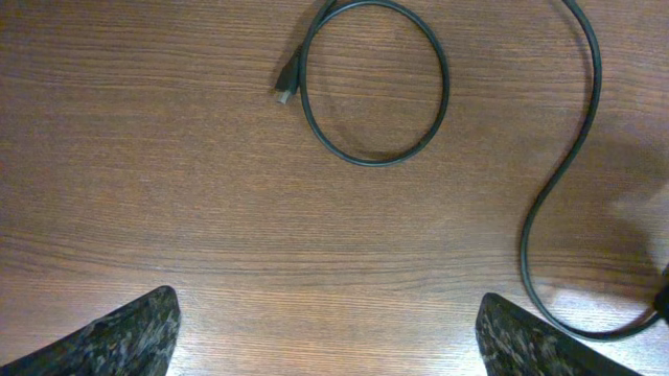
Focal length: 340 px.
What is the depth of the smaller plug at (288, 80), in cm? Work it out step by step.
Physical size ≈ 4.3 cm
Endpoints: (280, 101), (299, 56)
Size in pixels = √((299 - 280)² + (101 - 56)²) = 49 px
Distance from the camera = focal length × physical size / size in pixels = 340 × 4.3 / 49 = 29.8 cm
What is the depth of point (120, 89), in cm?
29.9
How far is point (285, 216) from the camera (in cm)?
30.3
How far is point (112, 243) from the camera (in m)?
0.305
